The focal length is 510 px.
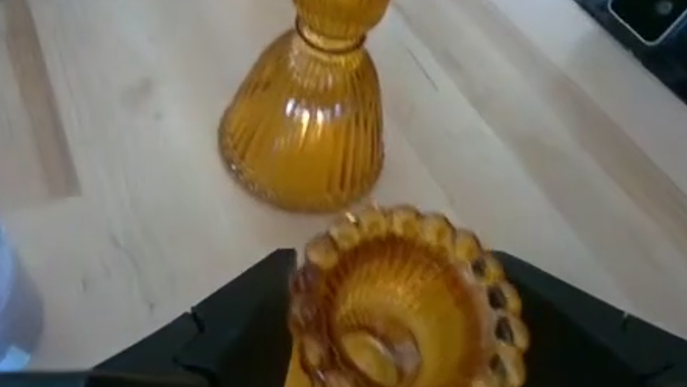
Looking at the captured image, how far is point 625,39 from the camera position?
320 mm

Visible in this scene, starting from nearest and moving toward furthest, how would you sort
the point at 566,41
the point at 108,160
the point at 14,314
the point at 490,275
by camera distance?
the point at 490,275 → the point at 14,314 → the point at 108,160 → the point at 566,41

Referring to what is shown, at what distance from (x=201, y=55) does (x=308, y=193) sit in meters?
0.108

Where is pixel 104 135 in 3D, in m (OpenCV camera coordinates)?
(-0.099, -0.024, 0.209)

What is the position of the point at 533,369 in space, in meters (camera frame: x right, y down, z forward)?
(0.031, 0.029, 0.082)

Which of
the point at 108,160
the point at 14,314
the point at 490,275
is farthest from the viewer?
the point at 108,160

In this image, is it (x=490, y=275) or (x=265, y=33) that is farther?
(x=265, y=33)

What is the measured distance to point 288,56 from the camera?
0.179m

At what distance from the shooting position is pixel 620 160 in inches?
10.91

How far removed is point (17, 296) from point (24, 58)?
0.411 ft

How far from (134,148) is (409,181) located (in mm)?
120

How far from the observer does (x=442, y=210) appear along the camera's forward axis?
0.741ft

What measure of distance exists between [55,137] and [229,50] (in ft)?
0.312

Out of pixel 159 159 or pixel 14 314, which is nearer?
pixel 14 314

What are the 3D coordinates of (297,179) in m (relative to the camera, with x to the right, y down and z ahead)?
(-0.017, -0.005, 0.190)

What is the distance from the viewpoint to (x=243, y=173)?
0.636 ft

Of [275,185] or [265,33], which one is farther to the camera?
[265,33]

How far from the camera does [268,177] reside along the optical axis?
189mm

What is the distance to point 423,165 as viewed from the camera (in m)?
0.241

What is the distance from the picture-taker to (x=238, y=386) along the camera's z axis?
69mm

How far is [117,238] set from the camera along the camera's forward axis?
0.183 m

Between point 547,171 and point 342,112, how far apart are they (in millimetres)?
130

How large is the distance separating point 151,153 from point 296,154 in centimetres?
6.7
